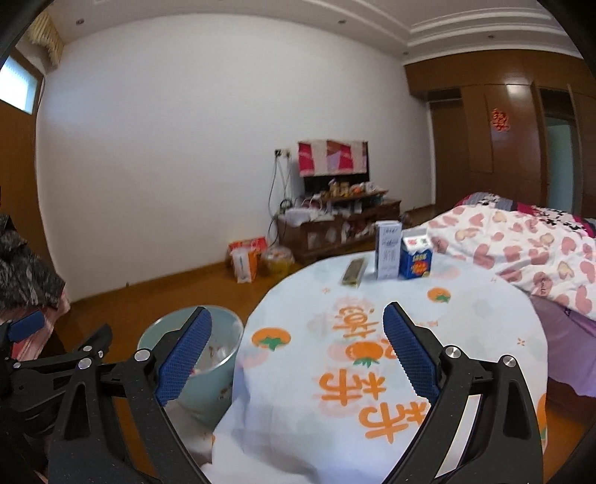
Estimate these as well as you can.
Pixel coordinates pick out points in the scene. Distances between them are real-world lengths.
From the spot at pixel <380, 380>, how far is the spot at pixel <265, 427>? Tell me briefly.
The distance is about 0.159 m.
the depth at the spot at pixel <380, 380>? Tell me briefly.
Maybe 0.252 m.
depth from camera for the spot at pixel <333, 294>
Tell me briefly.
Roughly 0.477 m.
